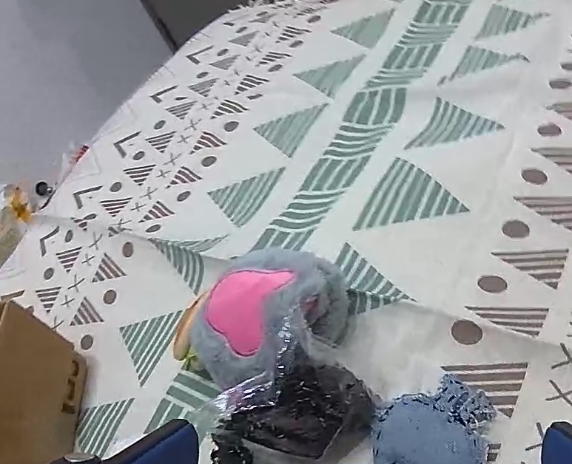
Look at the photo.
Is it the case that the spot at (209, 386) lies farther from the camera than the spot at (147, 90)? Reply YES or NO.
NO.
I need to know if the spot at (209, 71) is closer than 130 centimetres to the camera. Reply YES or NO.
YES.
How far does the spot at (559, 227) sit from the spot at (147, 90)? Roughly is fine. Write numbers in words.
Fifty-eight centimetres.
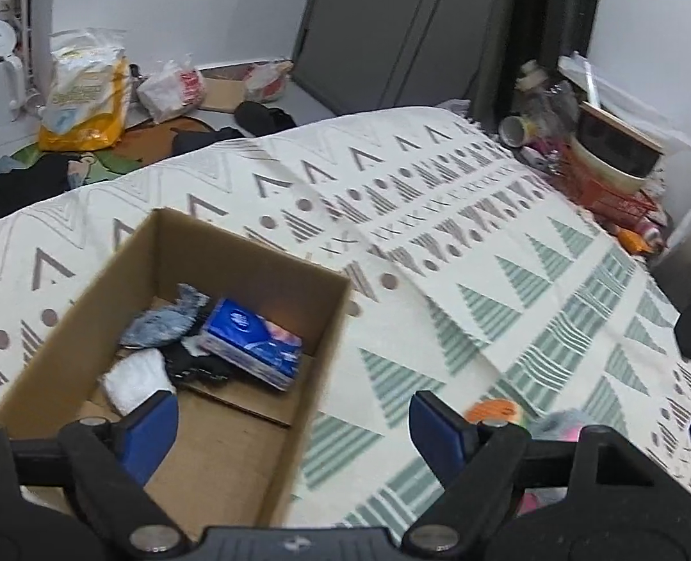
Is it the case that the spot at (617, 227) lies farther from the camera than the spot at (471, 222)? Reply YES or NO.
YES.
I need to know if the spot at (62, 107) is closer than 200 centimetres to the camera. Reply YES or NO.
YES.
How far does the spot at (179, 36) sit from the spot at (471, 222)? Roughly is fine. Write numbers in words.
One hundred fifteen centimetres.
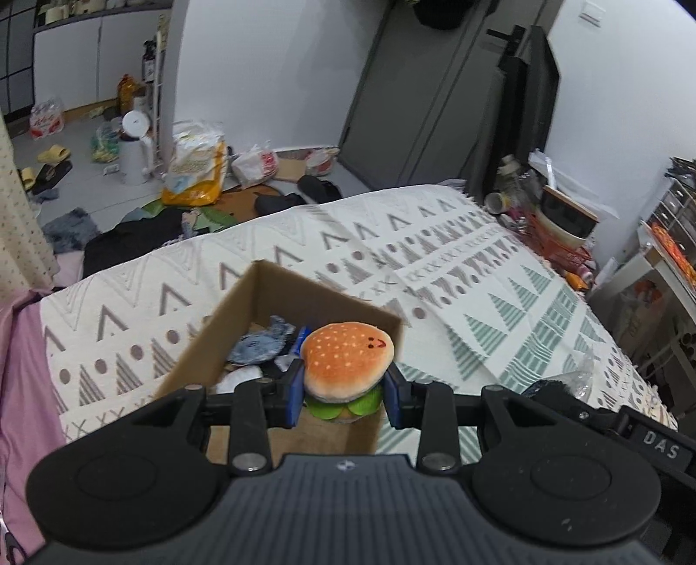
Is it the case that the spot at (303, 34) lies farther from the camera than the spot at (441, 308)? Reply YES or NO.
YES.
I need to know if the spot at (150, 345) is closer than 70 centimetres to the camera. Reply YES or NO.
YES.
How far does the spot at (359, 71) sit from the spot at (555, 174)? Roughly is fine. Write numbers in words.
One hundred twelve centimetres.
